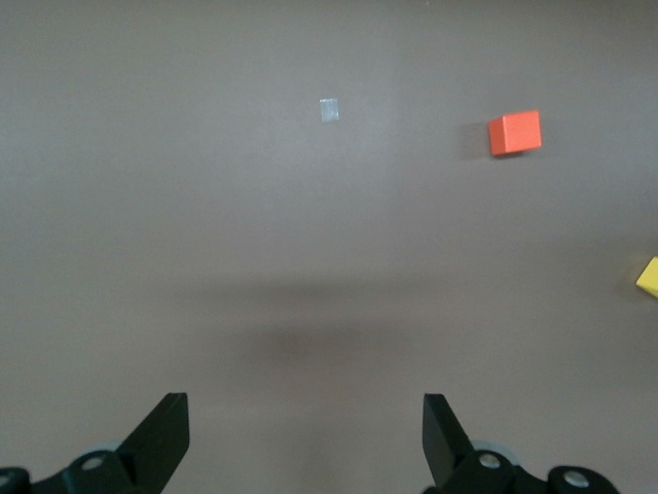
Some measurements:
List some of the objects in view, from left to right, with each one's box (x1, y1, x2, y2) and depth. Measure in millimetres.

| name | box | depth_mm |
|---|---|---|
| clear tape piece | [320, 99, 339, 122] | 559 |
| orange cube | [488, 110, 542, 156] | 525 |

